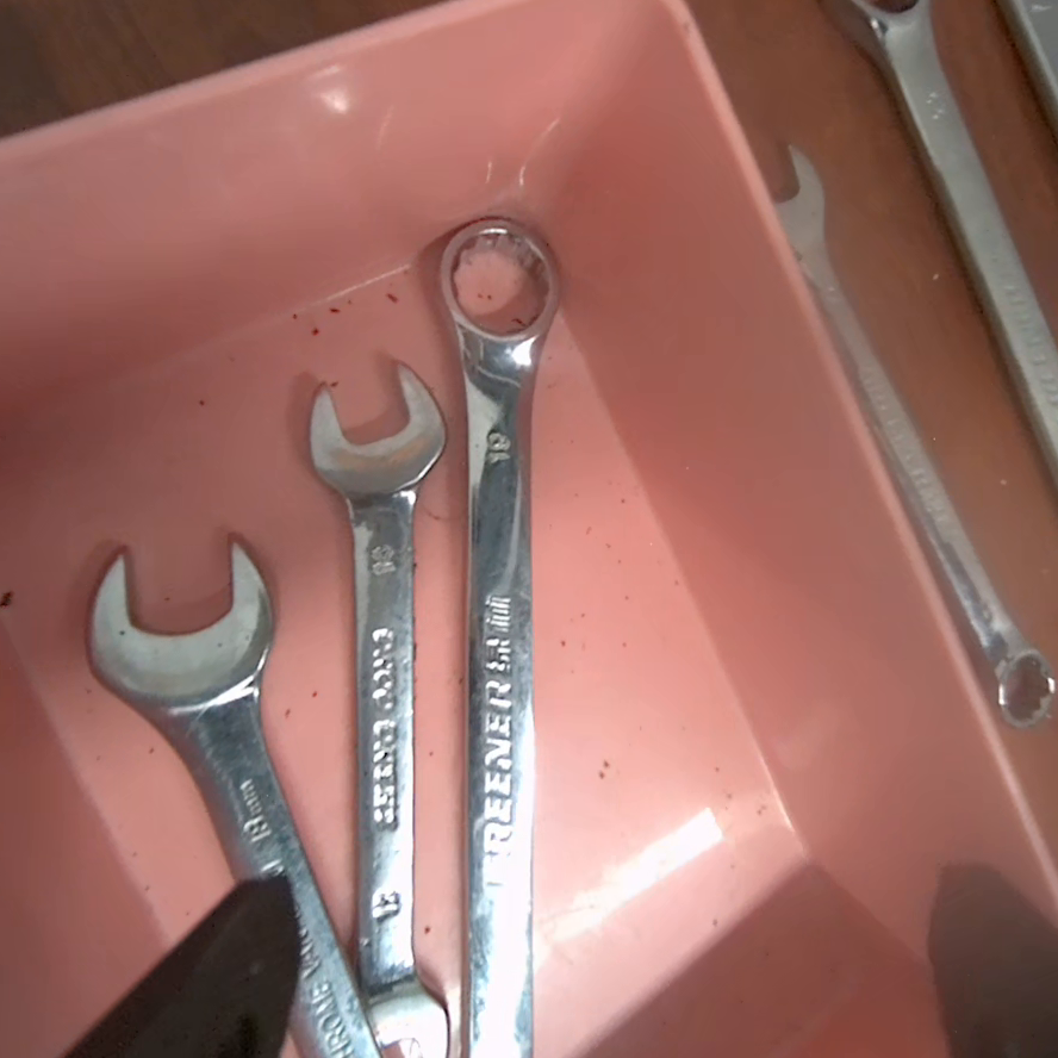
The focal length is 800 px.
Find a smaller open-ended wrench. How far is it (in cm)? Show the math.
Pixel: (1016, 667)
Opposite edges: (793, 175), (1038, 722)
Size in pixels = √((1038 - 793)² + (722 - 175)²) = 599 px
Physical size ≈ 17.4 cm
Depth = focal length × physical size / size in pixels = 800 × 17.4 / 599 = 23.2 cm
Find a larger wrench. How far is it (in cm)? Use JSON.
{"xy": [501, 340], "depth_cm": 19.8}
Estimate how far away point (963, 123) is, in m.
0.259
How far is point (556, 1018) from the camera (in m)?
0.193
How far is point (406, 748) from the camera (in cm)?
18.4
